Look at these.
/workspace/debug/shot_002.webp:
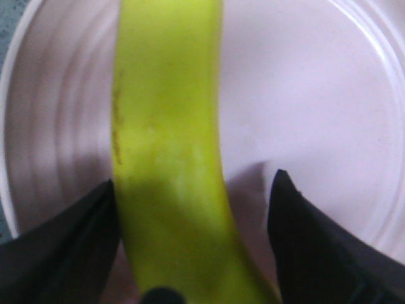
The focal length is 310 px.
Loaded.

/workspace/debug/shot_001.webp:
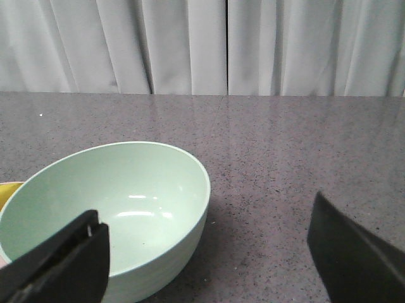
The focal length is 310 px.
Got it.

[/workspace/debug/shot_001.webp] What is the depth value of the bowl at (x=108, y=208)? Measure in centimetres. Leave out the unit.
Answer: 39.7
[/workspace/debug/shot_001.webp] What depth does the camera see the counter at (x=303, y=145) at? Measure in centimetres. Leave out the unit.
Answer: 55.0
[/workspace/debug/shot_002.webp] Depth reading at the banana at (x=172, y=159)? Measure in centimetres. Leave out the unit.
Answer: 9.6
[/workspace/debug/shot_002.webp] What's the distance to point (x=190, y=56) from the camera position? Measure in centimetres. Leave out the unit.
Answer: 10.0
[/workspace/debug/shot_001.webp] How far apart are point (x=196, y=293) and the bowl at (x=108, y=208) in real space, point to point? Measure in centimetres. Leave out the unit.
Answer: 15.4
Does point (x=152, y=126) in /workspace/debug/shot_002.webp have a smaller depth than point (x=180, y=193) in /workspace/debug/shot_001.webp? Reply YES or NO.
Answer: YES
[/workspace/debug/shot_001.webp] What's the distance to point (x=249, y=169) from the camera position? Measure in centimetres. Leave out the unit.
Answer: 49.8
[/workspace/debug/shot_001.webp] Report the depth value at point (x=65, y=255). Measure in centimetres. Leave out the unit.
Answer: 8.6
